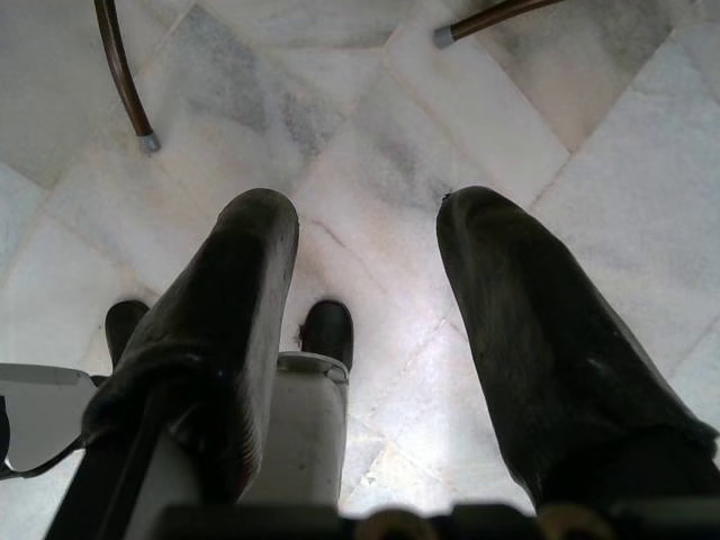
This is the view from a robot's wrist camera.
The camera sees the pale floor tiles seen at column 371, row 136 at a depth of 64.8cm.
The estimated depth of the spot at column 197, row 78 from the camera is 64.1cm.
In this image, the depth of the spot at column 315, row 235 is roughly 64.4cm.
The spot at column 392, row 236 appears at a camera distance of 64.8cm.
